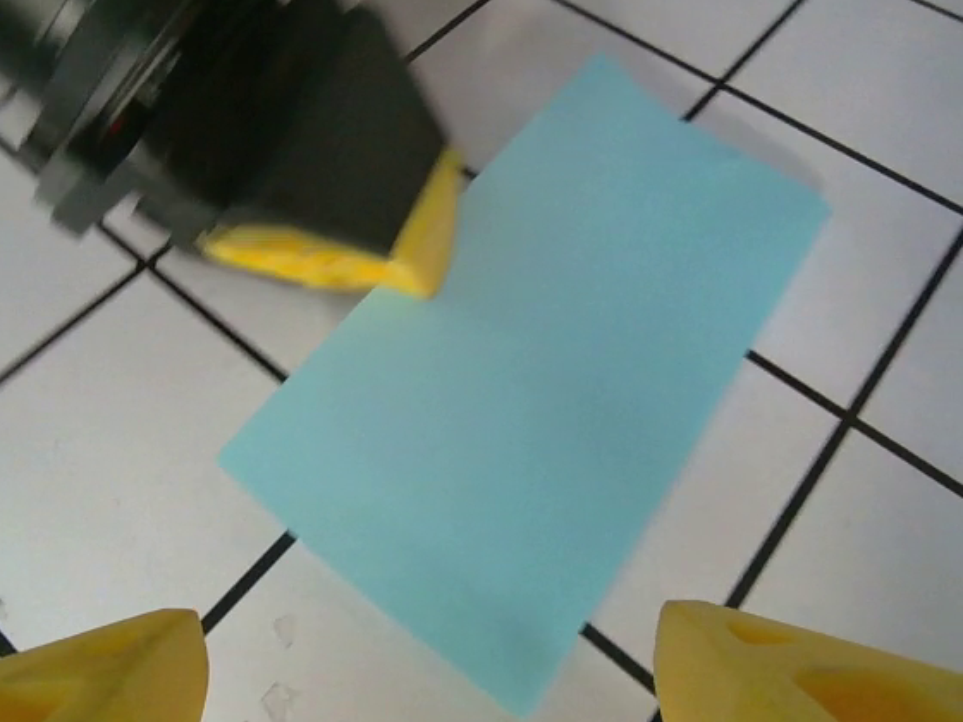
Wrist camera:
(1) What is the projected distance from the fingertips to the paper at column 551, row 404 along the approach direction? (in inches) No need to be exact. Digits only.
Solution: 4
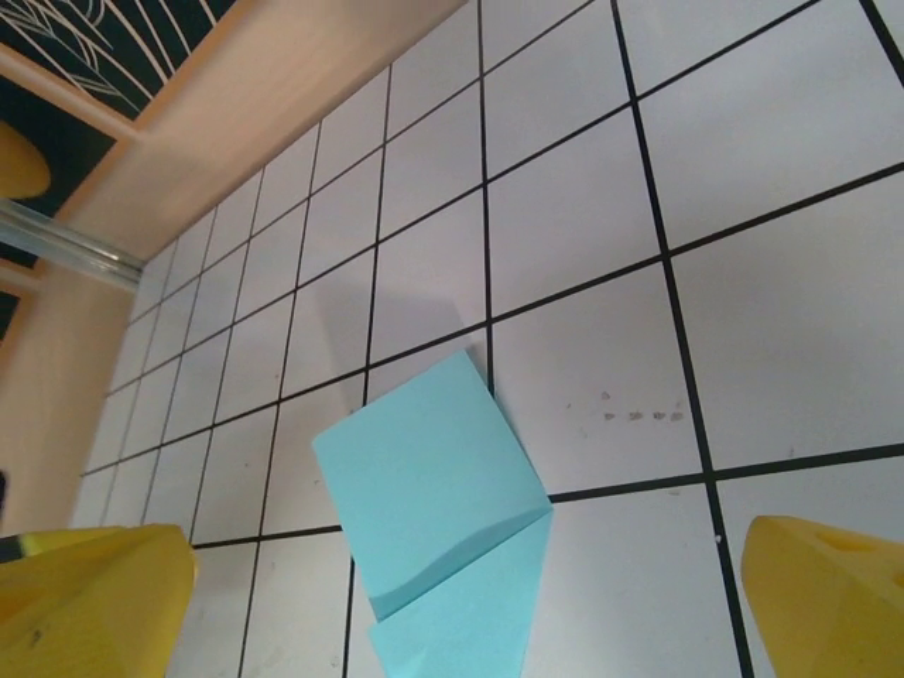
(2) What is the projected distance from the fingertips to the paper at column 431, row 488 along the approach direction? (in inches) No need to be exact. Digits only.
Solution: 6
